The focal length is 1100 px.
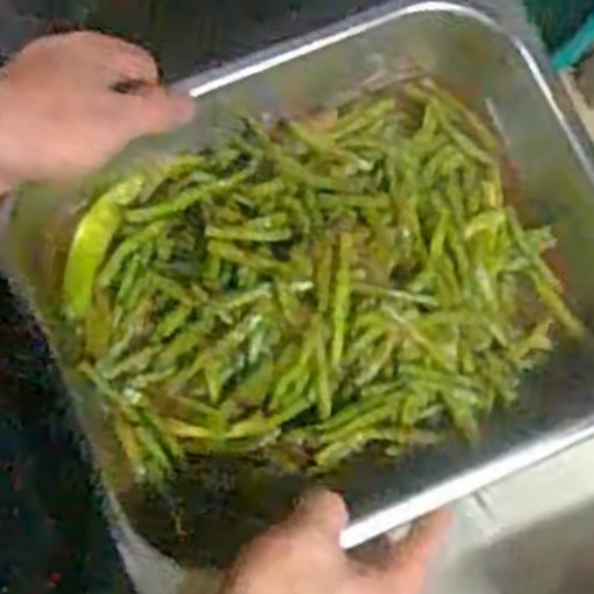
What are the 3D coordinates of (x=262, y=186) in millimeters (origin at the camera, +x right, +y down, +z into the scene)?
(-19, -61, 619)

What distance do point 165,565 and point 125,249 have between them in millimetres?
184

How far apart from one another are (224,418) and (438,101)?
0.780ft

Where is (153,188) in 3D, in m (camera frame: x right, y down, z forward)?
(-0.081, -0.061, 0.628)

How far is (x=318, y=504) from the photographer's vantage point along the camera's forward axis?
0.525m

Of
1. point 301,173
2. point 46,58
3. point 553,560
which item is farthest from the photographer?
point 553,560

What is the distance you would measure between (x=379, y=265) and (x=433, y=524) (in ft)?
0.467

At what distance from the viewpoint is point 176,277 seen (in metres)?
0.607

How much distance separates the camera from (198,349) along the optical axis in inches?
23.87

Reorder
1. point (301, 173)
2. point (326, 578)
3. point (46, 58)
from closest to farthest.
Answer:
1. point (326, 578)
2. point (46, 58)
3. point (301, 173)

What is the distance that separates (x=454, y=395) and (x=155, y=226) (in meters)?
0.190

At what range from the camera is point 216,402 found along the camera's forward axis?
60.1 centimetres

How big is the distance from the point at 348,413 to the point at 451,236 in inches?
4.49

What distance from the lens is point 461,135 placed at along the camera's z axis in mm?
670

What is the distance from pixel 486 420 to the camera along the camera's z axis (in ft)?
1.970

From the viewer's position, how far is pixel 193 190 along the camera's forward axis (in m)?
0.623

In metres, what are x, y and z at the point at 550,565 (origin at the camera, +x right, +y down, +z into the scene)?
(0.360, 0.381, 1.556)

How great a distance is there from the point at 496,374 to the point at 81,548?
0.246m

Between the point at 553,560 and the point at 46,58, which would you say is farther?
the point at 553,560

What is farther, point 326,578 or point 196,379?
point 196,379

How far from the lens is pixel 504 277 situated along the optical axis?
2.091ft

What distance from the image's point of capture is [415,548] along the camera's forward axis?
53.4cm
